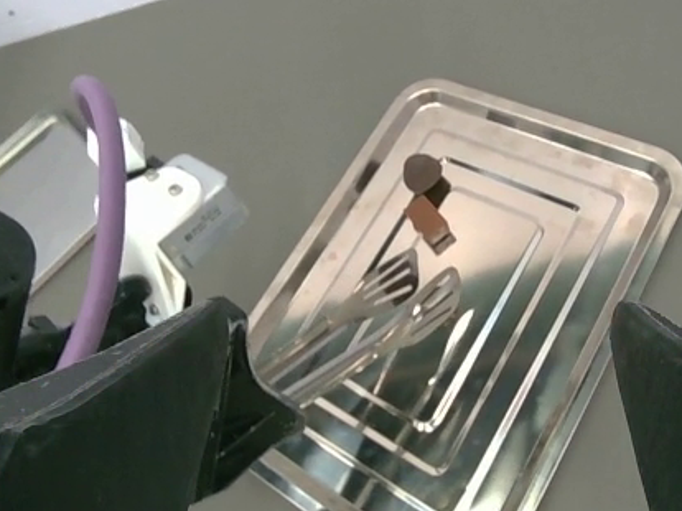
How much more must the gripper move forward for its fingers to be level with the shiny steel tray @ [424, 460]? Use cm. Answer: 7.8
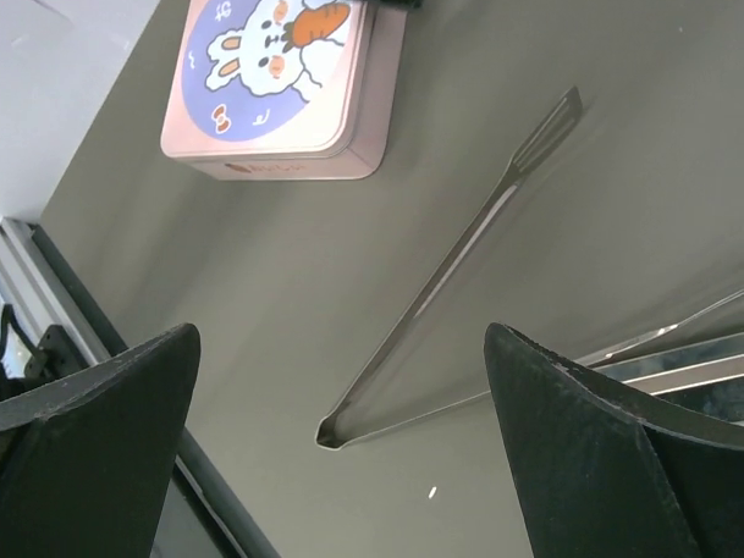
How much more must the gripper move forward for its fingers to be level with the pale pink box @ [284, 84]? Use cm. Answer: 23.7
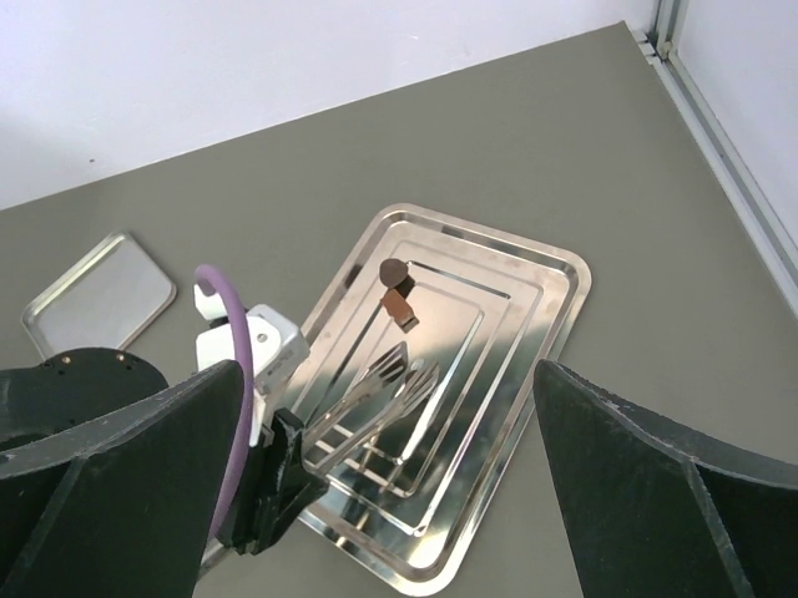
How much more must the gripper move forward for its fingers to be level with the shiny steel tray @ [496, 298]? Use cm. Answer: 24.5
